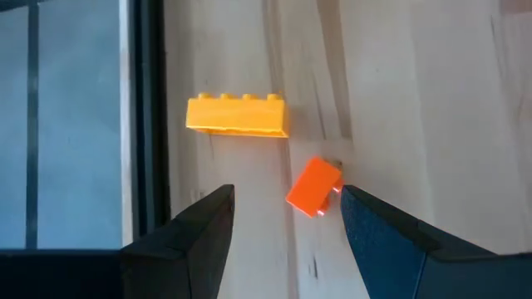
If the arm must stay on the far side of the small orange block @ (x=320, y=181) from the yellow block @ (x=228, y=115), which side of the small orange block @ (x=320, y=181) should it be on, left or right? right
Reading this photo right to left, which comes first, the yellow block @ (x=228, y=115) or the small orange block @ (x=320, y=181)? the small orange block
